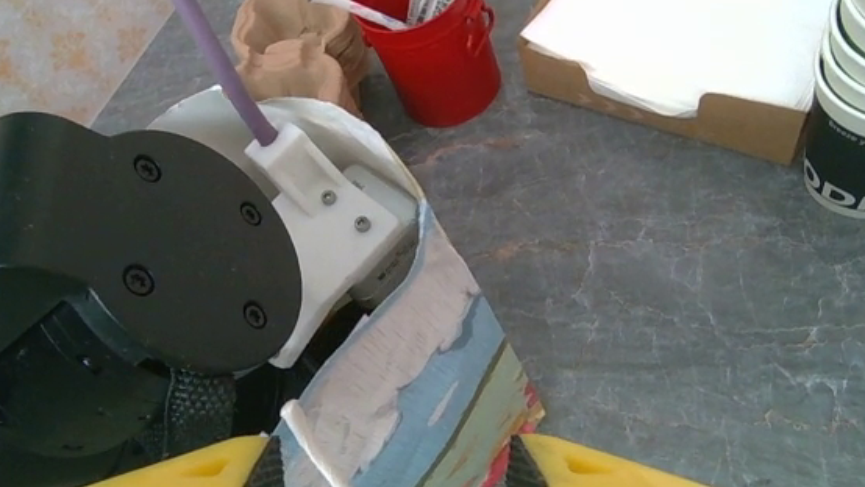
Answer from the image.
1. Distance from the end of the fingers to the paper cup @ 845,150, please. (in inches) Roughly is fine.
14 in.
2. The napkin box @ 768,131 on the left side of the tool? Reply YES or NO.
NO.
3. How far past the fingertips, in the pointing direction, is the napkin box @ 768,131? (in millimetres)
314 mm.
